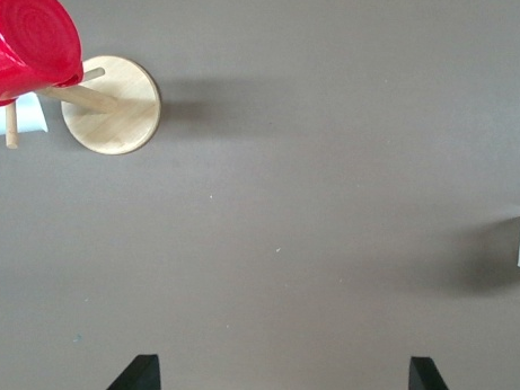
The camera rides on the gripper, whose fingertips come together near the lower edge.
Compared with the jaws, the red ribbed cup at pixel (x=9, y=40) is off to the left.
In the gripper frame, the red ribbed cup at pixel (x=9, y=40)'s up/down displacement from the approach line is sixteen centimetres up.
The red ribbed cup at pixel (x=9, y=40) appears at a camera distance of twenty-seven centimetres.
